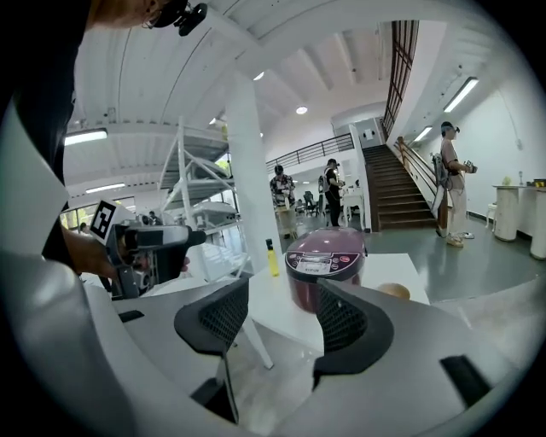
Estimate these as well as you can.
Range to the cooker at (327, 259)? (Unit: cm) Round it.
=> 32 cm.
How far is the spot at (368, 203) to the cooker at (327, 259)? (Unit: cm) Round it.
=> 244 cm.
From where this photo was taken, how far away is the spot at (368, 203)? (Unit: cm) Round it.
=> 216 cm.
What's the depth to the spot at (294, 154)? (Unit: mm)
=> 6871 mm.
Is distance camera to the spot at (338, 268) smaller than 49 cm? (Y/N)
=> Y.
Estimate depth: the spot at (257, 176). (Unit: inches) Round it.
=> 44 in.
